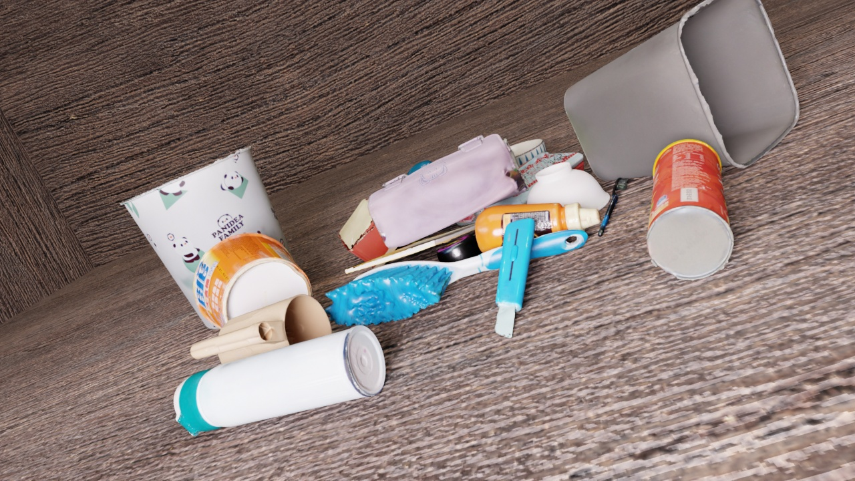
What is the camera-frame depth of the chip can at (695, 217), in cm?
60.6
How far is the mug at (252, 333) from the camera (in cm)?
68.8
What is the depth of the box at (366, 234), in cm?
101.4
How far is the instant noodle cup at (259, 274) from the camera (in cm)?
84.2
